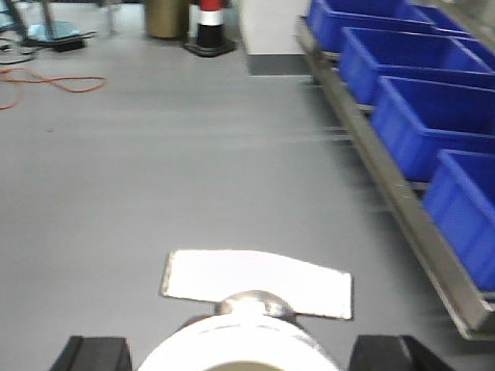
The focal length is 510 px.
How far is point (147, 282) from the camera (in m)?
1.614
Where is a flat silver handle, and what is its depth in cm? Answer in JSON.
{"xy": [255, 283], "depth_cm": 25.4}
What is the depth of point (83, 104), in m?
2.454
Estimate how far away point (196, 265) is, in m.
0.261
